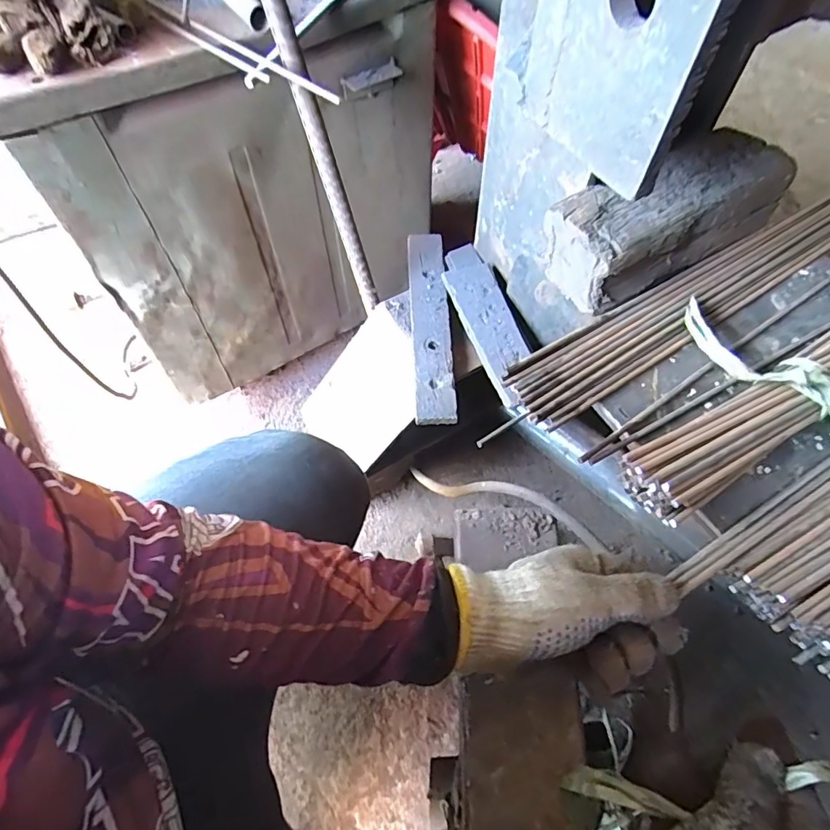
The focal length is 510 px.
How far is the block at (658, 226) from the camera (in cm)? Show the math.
Endpoints: (545, 275), (785, 151)
Physical size ≈ 25.6 cm
Size in pixels = √((785 − 545)² + (275 − 151)²) = 270 px
Distance from the camera = focal length × physical size / size in pixels = 510 × 25.6 / 270 = 48.4 cm
